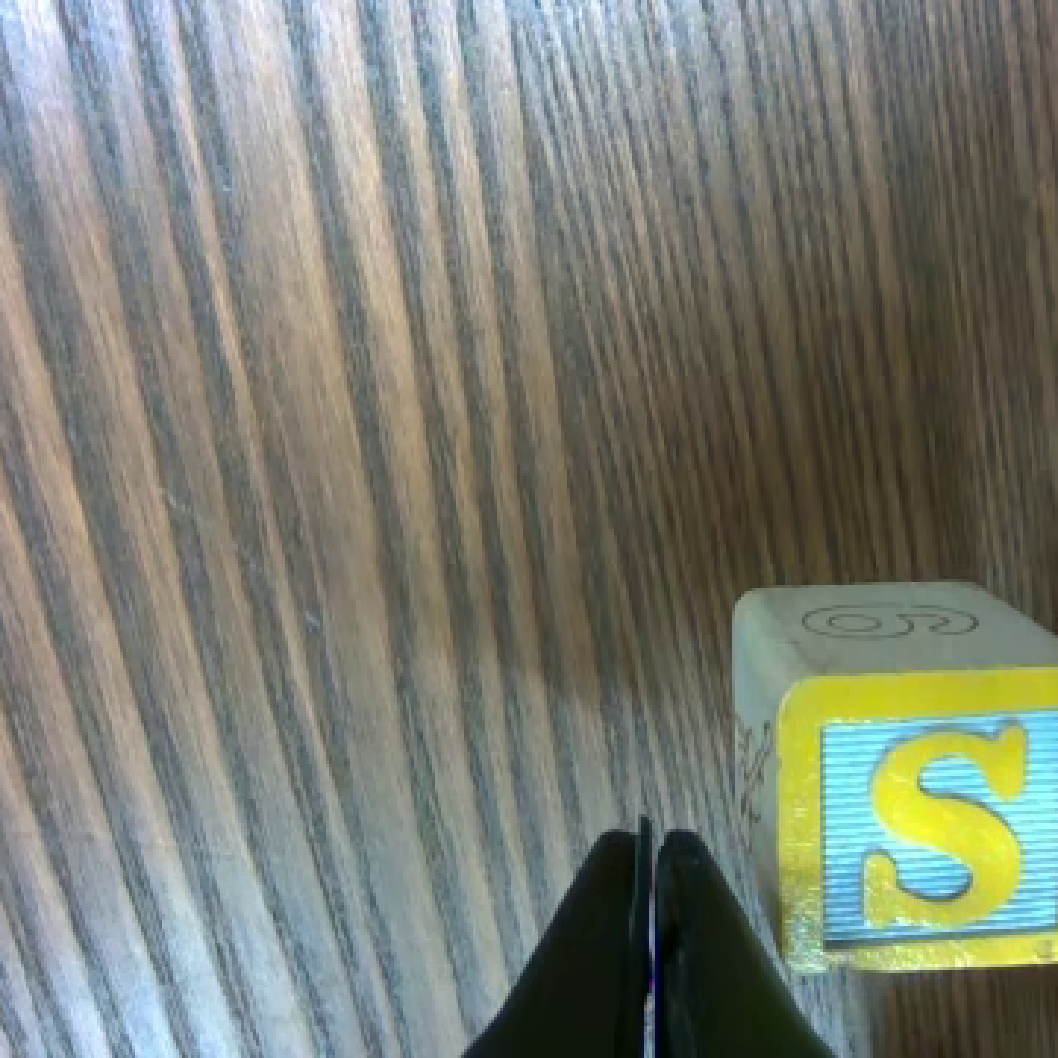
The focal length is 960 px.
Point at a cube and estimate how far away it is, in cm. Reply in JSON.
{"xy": [918, 706], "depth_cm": 8.3}
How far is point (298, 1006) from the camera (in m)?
0.120
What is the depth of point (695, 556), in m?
0.110
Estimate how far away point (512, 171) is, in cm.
10.1
